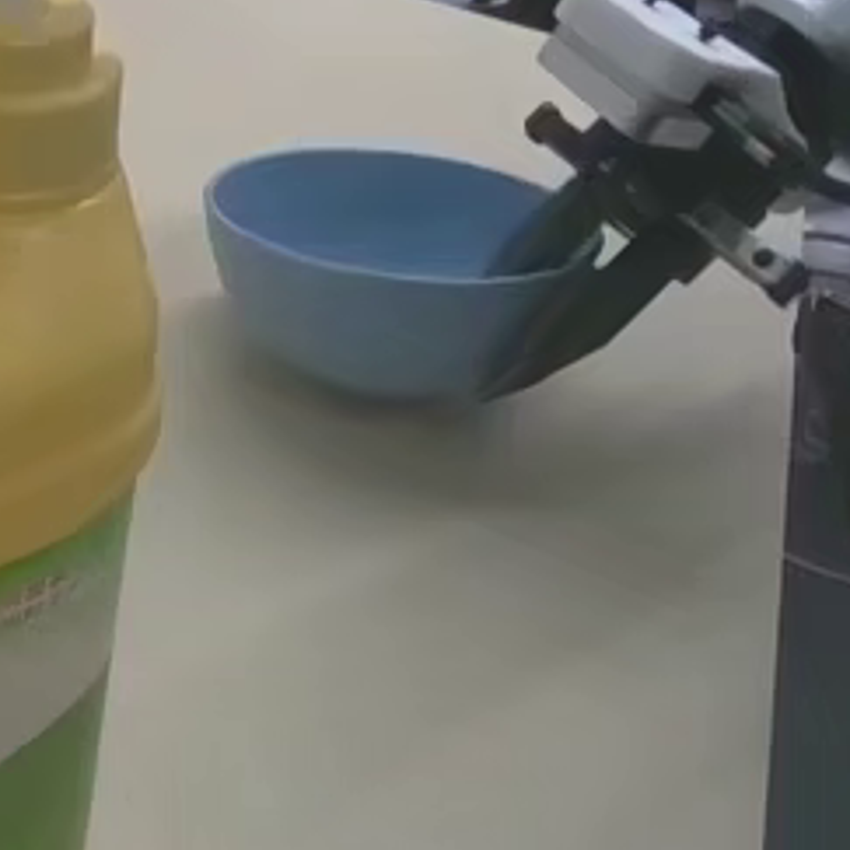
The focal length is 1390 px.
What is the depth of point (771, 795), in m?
0.34
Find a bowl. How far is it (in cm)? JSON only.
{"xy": [334, 302], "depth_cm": 39.6}
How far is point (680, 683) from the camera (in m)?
0.35
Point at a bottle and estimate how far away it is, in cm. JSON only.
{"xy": [1, 204], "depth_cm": 16.5}
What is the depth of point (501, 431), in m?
0.42
